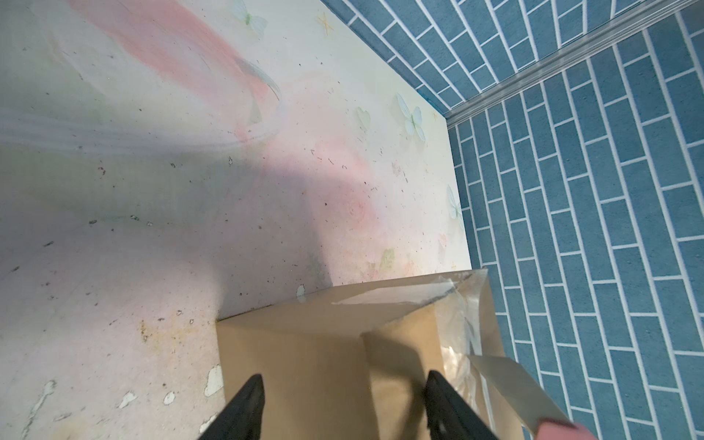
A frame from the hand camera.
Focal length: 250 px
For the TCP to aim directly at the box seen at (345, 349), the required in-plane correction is 0.2 centimeters to the right and 1.4 centimeters up.
